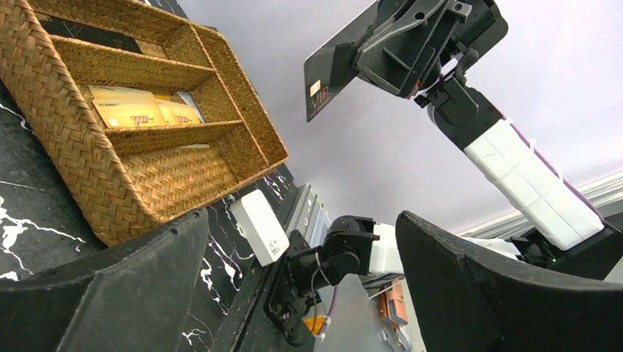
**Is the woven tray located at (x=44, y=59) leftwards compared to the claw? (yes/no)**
Yes.

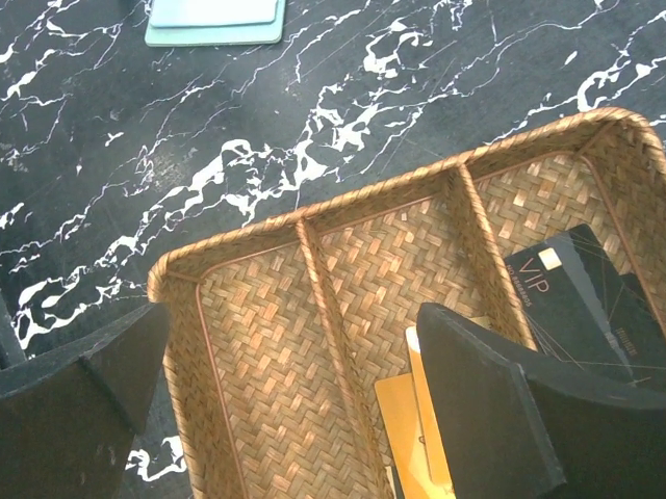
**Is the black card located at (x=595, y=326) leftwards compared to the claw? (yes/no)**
No.

